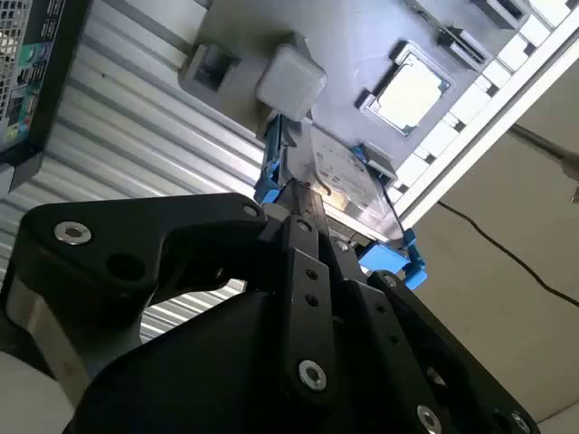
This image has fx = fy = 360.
Q1. I'd like to know the distance between the spot at (492,350) and the disk at pixel (348,176). Give it in inches.
A1. 78.4

Q2. I'd like to know the distance between the spot at (531,81) and the spot at (247,384). Give it in inches.
A2. 14.5

Q3. I'd like to know the distance between the spot at (43,255) and the spot at (20,338). Give it in inches.
A3. 1.0

Q4. I'd like to know the distance between the spot at (281,251) and the spot at (315,89). Give it in inches.
A4. 4.2

Q5. Tell me the distance from the camera to the spot at (43,255). Give it in inches.
A5. 2.5

Q6. In terms of distance to the camera, which is greater: the disk at pixel (348,176) or the spot at (20,338)?
A6. disk at pixel (348,176)

Q7. How much distance separates the camera from the spot at (492,350)? Give it in inches.
A7. 71.7

Q8. Between the spot at (531,81) and the spot at (281,251), what's closest to the camera?
A8. spot at (281,251)

